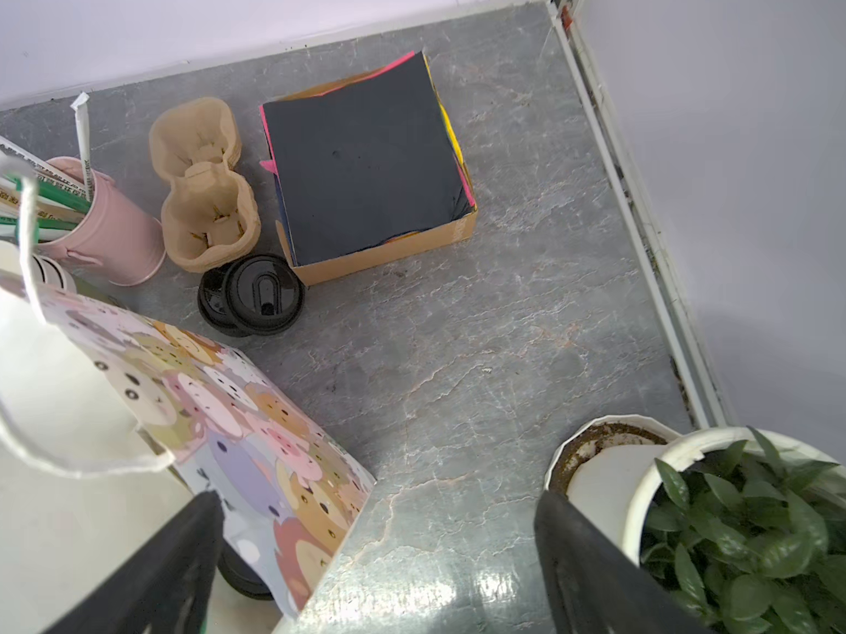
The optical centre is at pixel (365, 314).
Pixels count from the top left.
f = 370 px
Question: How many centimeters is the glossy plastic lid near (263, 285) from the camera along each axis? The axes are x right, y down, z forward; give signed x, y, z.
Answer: [-12.0, -2.1, 40.3]

